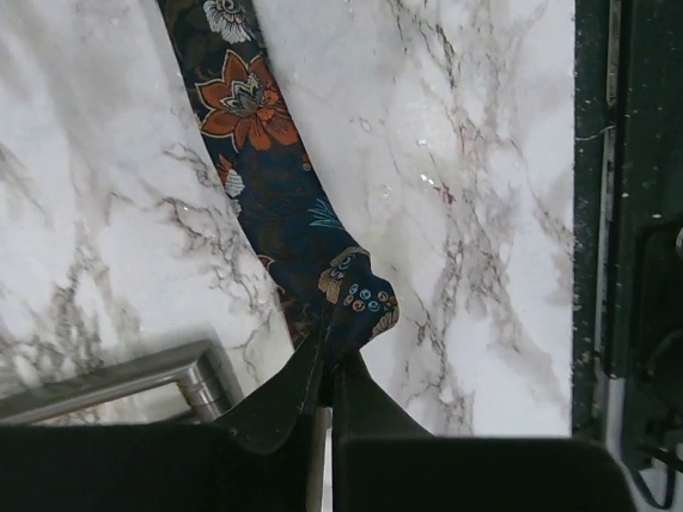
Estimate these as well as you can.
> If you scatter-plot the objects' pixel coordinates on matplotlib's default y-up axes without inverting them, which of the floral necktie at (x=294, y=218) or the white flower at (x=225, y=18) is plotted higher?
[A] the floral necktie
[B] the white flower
A
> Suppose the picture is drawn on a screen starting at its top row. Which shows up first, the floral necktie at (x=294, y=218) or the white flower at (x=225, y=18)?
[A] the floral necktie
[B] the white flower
B
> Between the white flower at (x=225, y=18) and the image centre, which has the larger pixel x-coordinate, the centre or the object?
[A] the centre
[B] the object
A
